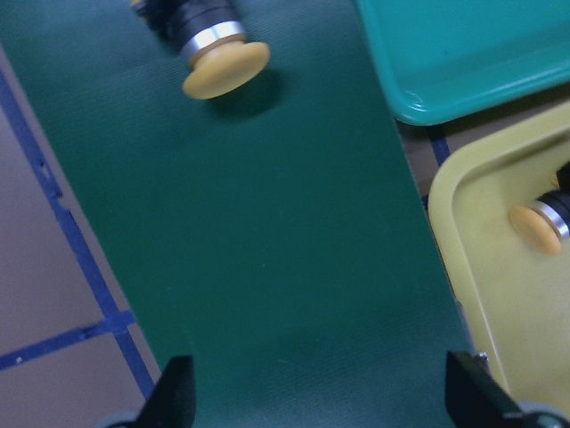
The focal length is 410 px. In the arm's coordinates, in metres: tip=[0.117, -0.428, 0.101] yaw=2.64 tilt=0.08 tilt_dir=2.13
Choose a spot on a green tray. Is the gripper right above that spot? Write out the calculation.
Green tray: at (451, 58)
Spot straight below the gripper: (306, 326)
Error right in the picture: about 0.095 m
Error up in the picture: about 0.139 m
Picture right, in the arm's axes = (cos(yaw), sin(yaw)) = (cos(2.64), sin(2.64)) = (-0.877, 0.481)
Picture up, in the arm's axes = (-sin(yaw), cos(yaw)) = (-0.481, -0.877)
Move = error right * picture right + error up * picture up = 0.095 * (-0.877, 0.481) + 0.139 * (-0.481, -0.877) = (-0.150, -0.076) m
New position = tip + move = (0.117, -0.428) + (-0.150, -0.076) = (-0.033, -0.504) m
Distance to move = sqrt((-0.150)^2 + (-0.076)^2) = 0.168 m
Lined up (within 0.02 m)? 0.168 >= 0.02, so no
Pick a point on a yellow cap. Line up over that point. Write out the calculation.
Yellow cap: at (228, 66)
Spot straight below the gripper: (306, 326)
Error right in the picture: about -0.033 m
Error up in the picture: about 0.118 m
Picture right, in the arm's axes = (cos(yaw), sin(yaw)) = (cos(2.64), sin(2.64)) = (-0.877, 0.481)
Picture up, in the arm's axes = (-sin(yaw), cos(yaw)) = (-0.481, -0.877)
Move = error right * picture right + error up * picture up = -0.033 * (-0.877, 0.481) + 0.118 * (-0.481, -0.877) = (-0.028, -0.119) m
New position = tip + move = (0.117, -0.428) + (-0.028, -0.119) = (0.089, -0.547) m
Distance to move = sqrt((-0.028)^2 + (-0.119)^2) = 0.122 m
Lined up to begin with (within 0.02 m)? 0.122 >= 0.02, so no
